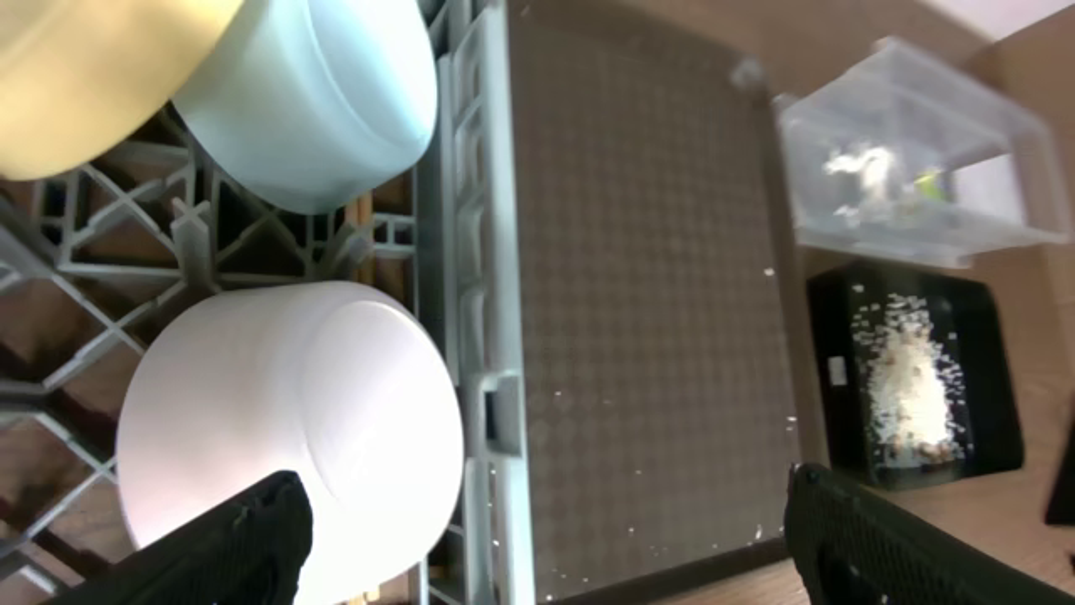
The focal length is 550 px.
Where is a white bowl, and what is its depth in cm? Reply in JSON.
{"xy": [303, 439], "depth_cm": 14.8}
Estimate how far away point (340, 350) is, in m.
0.169
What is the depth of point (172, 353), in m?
0.162
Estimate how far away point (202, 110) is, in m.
0.177
